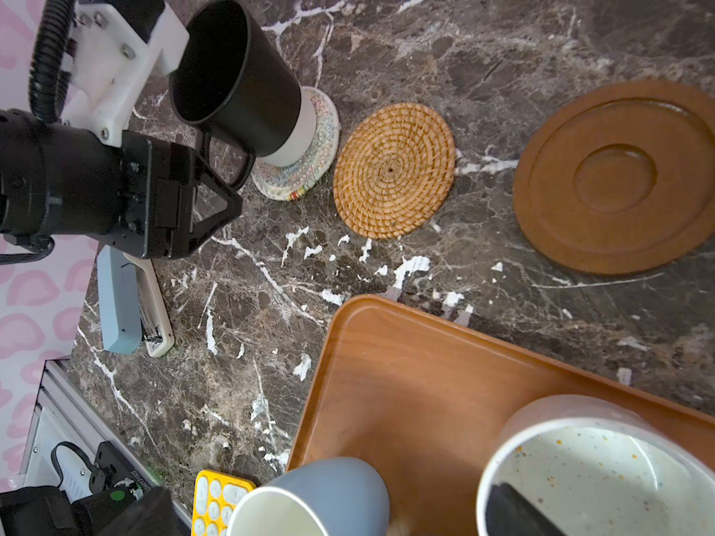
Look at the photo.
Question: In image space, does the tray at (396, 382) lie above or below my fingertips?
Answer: In the picture, the tray at (396, 382) is above the fingertips.

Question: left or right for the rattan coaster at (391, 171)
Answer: The rattan coaster at (391, 171)? right.

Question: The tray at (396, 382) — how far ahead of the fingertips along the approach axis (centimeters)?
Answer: About 16.0 centimeters along the axis.

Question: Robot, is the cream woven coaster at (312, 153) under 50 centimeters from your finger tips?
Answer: yes

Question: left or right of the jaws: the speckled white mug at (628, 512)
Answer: Right!

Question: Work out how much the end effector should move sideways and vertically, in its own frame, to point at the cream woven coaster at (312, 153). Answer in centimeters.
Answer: Move 1.5 centimeters left and 6.4 centimeters up.

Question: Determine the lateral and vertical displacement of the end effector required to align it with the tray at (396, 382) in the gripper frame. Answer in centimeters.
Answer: Go 5.4 centimeters right and 8.4 centimeters down.

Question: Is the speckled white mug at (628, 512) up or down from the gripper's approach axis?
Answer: Shift down.

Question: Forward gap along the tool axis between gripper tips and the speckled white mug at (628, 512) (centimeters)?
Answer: 6.6 centimeters along the approach axis.

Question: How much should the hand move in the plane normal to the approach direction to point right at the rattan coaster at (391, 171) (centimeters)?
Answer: It's 5.2 centimeters right and 5.5 centimeters up.

